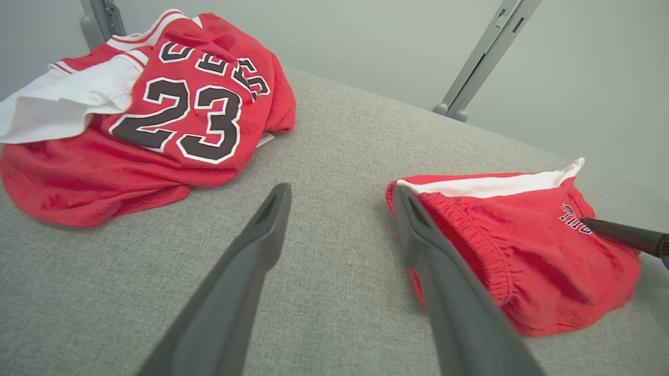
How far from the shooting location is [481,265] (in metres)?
0.166

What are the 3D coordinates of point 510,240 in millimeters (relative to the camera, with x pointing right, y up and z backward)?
(125, -44, -178)

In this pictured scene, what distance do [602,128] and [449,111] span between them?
45.6cm

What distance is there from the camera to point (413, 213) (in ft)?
0.290

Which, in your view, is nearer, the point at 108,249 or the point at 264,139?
the point at 108,249

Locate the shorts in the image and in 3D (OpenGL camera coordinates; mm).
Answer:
(522, 261), at (132, -58, -175)

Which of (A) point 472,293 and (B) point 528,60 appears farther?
(B) point 528,60

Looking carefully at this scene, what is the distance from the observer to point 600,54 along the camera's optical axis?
1.962ft

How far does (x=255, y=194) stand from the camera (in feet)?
0.706

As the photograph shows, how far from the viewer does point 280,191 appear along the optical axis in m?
0.098

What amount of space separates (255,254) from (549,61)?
865 mm

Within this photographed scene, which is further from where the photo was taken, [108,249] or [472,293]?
[108,249]

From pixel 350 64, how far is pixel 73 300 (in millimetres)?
721

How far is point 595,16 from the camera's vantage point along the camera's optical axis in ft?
1.799

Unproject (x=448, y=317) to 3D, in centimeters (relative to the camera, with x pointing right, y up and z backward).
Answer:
(2.8, -3.4, -6.1)

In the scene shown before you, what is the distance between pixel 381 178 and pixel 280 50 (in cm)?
60.5

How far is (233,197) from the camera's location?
209 mm

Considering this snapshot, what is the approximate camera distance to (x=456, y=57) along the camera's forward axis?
66.4 cm
